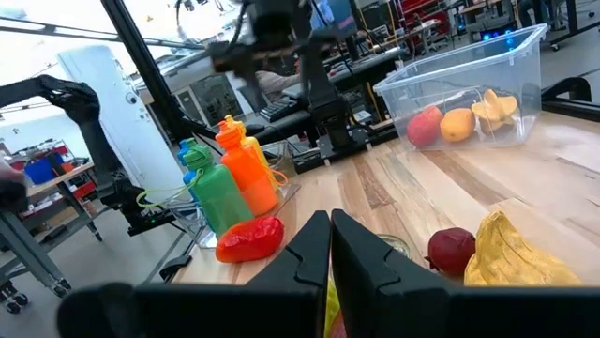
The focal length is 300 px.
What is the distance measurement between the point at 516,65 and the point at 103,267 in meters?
3.720

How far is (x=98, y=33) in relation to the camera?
3.614m

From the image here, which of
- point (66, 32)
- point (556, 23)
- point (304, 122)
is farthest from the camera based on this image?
point (556, 23)

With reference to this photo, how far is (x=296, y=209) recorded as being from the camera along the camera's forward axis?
59.7cm

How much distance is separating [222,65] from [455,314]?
0.433 meters

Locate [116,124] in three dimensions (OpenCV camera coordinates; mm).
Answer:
(-2272, -575, 3729)

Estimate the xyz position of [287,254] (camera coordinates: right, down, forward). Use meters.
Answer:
(-0.003, 0.019, 0.071)

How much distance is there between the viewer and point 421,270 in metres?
0.063

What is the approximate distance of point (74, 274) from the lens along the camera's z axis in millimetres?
3202

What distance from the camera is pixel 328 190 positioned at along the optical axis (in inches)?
24.44

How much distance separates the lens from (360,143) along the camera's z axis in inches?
29.20

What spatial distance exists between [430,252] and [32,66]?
4792 millimetres

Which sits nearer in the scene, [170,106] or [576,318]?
[576,318]

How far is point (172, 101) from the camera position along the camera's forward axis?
732 millimetres

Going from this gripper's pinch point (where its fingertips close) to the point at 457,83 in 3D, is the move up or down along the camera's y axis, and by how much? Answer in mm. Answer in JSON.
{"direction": "up", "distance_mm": 158}

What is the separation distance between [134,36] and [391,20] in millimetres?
5685

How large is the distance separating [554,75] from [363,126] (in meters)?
3.622

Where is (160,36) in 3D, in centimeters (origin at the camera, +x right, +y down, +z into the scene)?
(-234.0, -224.8, 504.6)

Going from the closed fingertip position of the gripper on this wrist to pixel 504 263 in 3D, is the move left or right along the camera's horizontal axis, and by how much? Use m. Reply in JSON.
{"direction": "right", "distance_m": 0.138}

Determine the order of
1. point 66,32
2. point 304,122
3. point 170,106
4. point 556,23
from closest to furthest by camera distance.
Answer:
point 170,106 < point 304,122 < point 66,32 < point 556,23

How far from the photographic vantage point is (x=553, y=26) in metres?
4.362

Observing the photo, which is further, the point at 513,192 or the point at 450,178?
the point at 450,178

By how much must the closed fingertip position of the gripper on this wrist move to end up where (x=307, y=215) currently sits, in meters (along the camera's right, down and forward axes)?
(0.000, 0.062, 0.449)

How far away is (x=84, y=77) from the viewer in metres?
3.519

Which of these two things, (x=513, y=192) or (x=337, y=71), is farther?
(x=337, y=71)

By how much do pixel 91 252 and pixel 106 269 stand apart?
2.789 feet

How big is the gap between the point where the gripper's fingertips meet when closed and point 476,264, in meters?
0.194
